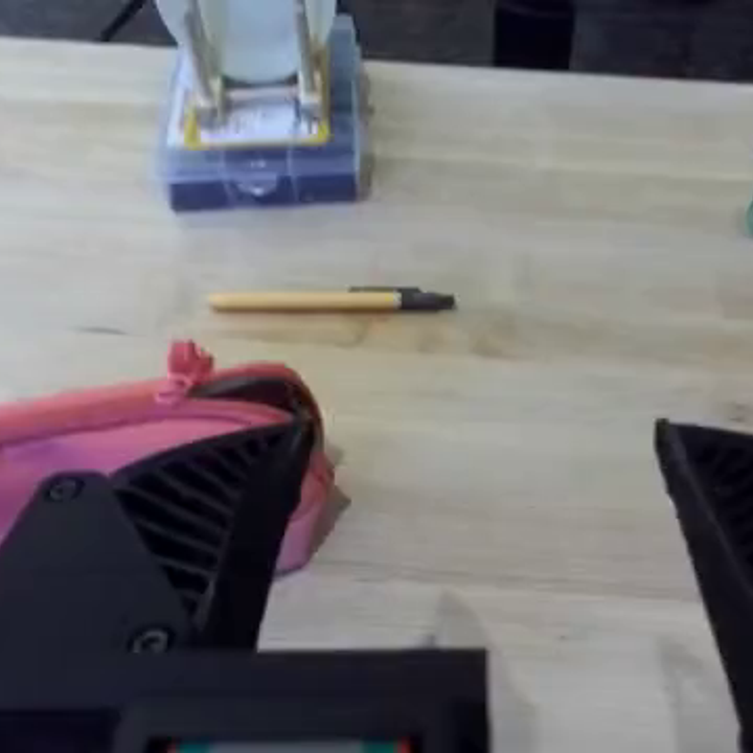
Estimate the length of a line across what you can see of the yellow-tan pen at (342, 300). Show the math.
Real size ≈ 14.5 cm
Edges: (210, 300), (454, 300)
Apparent size = 454 - 210 = 244 px
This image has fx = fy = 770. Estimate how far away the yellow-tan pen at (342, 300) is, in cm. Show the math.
Distance from the camera = focal length * real size / apparent size = 770 * 14.5 / 244 = 45.8 cm
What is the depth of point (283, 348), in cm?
44.0
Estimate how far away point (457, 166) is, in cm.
55.2
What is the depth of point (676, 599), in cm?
35.4
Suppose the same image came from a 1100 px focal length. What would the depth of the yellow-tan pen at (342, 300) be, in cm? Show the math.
Distance from the camera = focal length * real size / apparent size = 1100 * 14.5 / 244 = 65.4 cm
